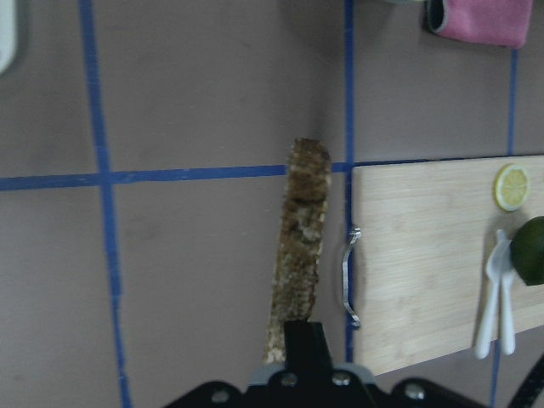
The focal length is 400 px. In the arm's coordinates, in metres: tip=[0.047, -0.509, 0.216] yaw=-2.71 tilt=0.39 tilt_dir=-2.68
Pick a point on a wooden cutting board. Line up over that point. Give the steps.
Wooden cutting board: at (427, 217)
Spot straight below the gripper: (198, 247)
Gap right in the picture ~ 0.256 m
Gap up in the picture ~ 0.011 m
Picture right, in the arm's axes = (cos(yaw), sin(yaw)) = (cos(-2.71), sin(-2.71)) = (-0.908, -0.418)
Picture up, in the arm's axes = (-sin(yaw), cos(yaw)) = (0.418, -0.908)
Move = gap right * picture right + gap up * picture up = 0.256 * (-0.908, -0.418) + 0.011 * (0.418, -0.908) = (-0.228, -0.117) m
Goal = tip + move = (0.047, -0.509) + (-0.228, -0.117) = (-0.181, -0.626) m
Distance to move = sqrt((-0.228)**2 + (-0.117)**2) = 0.256 m
Lined up to begin with (within 0.02 m)? 0.256 >= 0.02, so no
